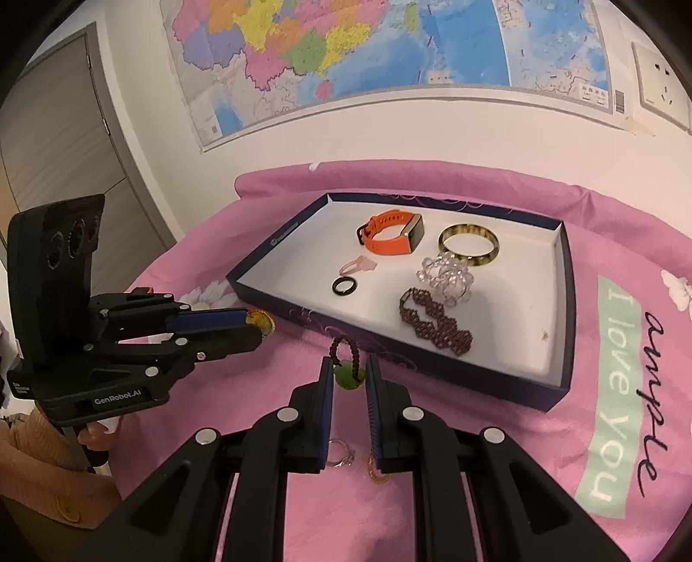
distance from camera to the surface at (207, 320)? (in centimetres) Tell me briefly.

It's roughly 15.9 centimeters from the lens.

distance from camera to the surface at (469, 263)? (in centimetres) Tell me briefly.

It's roughly 21.8 centimeters from the lens.

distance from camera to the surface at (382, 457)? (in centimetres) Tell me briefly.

It's roughly 6.6 centimeters from the lens.

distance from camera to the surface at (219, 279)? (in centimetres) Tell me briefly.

It's roughly 31.1 centimeters from the lens.

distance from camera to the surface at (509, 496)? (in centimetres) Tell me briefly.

It's roughly 4.1 centimeters from the lens.

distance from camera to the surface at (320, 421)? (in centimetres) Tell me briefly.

It's roughly 7.9 centimeters from the lens.

